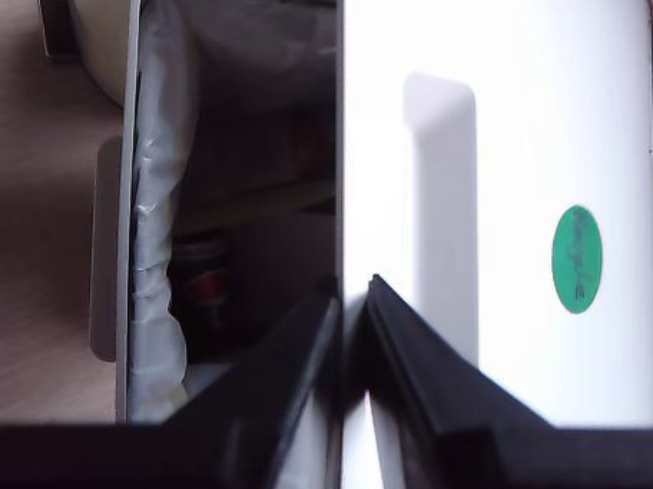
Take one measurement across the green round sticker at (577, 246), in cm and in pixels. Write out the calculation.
True span ≈ 3.4 cm
Edges: (577, 206), (577, 313)
Apparent span = 313 − 206 = 107 px
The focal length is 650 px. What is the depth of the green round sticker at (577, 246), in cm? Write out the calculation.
Depth = focal length × true span ÷ apparent span = 650 × 3.4 ÷ 107 = 20.7 cm
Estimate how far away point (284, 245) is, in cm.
47.0
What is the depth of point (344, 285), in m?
0.116
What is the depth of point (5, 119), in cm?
84.9
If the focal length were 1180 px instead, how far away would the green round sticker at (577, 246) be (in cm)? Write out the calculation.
Depth = focal length × true span ÷ apparent span = 1180 × 3.4 ÷ 107 = 37.5 cm
